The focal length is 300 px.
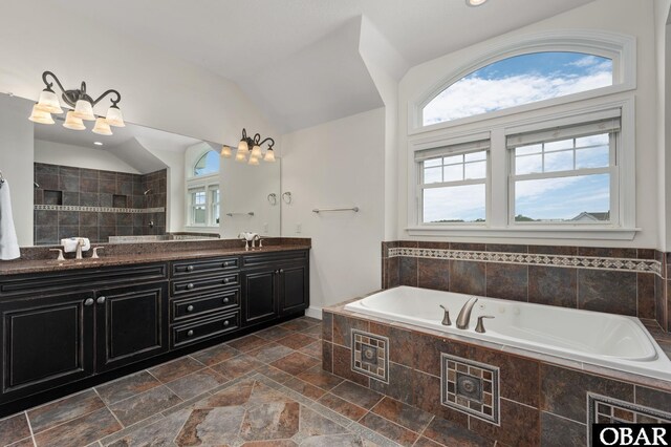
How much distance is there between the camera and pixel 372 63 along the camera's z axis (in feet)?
9.64

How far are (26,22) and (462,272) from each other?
4.04 m

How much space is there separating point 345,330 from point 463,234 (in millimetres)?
1534

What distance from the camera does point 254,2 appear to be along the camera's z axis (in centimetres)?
234

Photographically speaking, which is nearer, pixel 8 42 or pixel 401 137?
pixel 8 42

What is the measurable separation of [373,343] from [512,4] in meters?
2.83

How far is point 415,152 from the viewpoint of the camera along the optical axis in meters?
3.28

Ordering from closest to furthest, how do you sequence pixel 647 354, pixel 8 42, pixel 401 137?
pixel 647 354
pixel 8 42
pixel 401 137

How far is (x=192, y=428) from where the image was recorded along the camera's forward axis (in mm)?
1688

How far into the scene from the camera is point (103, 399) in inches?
77.5

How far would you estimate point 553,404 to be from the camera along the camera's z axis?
1.47 metres

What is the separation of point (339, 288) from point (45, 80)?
3099mm

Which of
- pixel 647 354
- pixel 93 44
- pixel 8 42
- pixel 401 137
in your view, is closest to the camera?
pixel 647 354

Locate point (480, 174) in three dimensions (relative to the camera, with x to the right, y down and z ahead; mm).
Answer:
(1422, -477, 2926)

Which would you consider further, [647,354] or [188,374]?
[188,374]

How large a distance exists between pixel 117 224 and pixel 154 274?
27.1 inches

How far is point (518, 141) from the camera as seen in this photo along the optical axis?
8.78 feet

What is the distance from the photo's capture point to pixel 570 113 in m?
2.40

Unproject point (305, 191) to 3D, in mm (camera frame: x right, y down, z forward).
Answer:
(-387, -414, 3869)

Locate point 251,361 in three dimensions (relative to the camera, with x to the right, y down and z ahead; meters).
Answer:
(-0.72, 1.17, 2.54)

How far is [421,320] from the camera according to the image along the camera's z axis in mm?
2020

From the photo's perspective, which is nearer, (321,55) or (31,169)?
(31,169)

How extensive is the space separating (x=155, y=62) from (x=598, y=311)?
173 inches
